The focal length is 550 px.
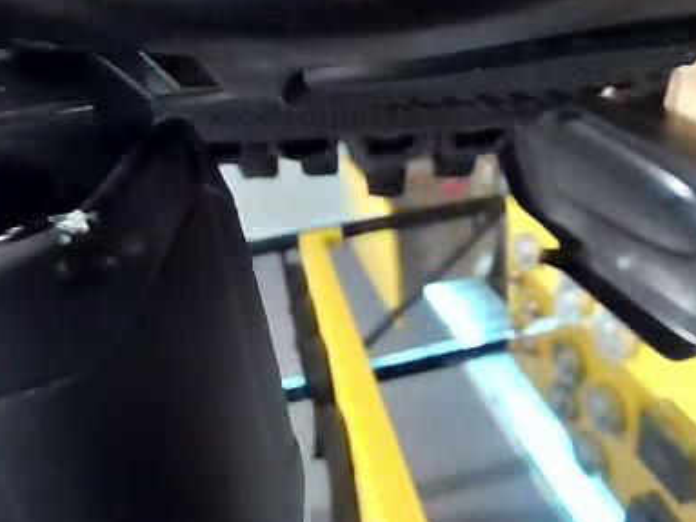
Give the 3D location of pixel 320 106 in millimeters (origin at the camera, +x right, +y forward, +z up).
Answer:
(-4, 76, 22)

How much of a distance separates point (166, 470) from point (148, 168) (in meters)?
0.033

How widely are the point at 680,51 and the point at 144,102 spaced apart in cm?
6.9

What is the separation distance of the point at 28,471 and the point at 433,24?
0.199ft

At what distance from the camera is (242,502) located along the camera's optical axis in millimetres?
70

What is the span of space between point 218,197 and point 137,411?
29 millimetres

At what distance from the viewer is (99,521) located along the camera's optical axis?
5.5 centimetres

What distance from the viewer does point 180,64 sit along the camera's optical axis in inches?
2.67

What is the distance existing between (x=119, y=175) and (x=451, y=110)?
1.84 inches

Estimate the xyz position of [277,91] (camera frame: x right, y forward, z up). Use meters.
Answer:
(-0.009, 0.071, 0.022)

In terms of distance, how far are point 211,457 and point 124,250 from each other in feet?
0.089

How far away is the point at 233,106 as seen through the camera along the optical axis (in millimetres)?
74

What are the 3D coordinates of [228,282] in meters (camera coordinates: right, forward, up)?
(-0.015, 0.067, -0.003)

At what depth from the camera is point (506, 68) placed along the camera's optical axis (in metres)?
0.071

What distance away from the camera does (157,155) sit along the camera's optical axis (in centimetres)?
6.4

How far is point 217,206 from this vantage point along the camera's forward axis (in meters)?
0.069

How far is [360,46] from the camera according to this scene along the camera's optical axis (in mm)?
61

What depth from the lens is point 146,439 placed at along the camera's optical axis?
0.056 metres
